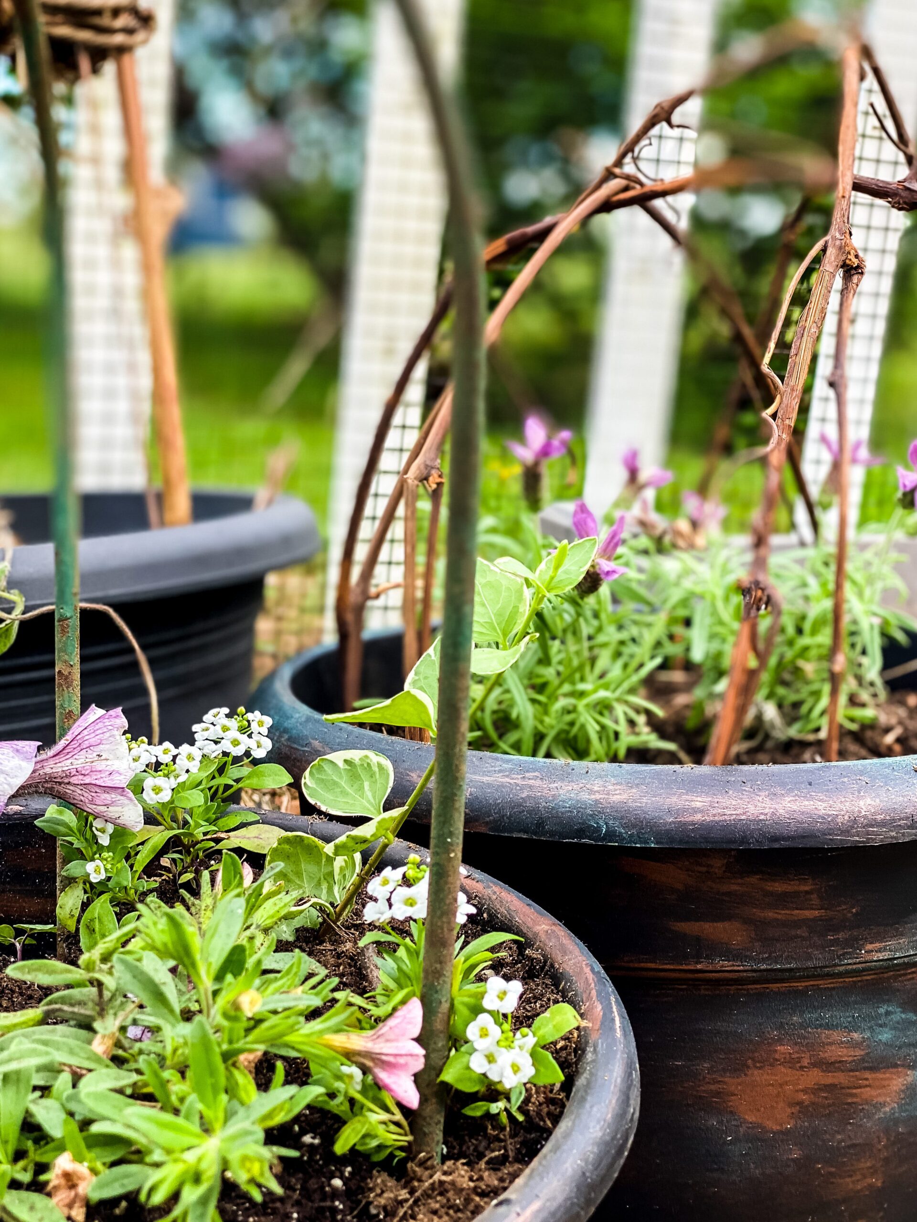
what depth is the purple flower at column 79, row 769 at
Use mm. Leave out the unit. 674
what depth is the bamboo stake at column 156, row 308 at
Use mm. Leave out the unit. 1170
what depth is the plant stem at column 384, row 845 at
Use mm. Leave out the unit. 669
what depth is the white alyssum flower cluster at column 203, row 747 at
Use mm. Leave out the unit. 709
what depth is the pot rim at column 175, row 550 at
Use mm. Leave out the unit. 1012
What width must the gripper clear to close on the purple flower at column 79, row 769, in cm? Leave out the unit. 5
